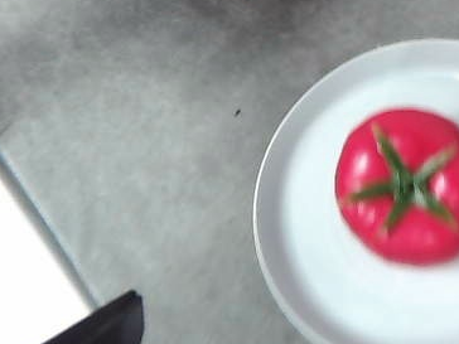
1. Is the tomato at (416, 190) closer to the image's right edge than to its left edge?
yes
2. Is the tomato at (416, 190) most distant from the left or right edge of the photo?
left
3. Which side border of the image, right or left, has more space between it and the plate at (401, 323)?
left
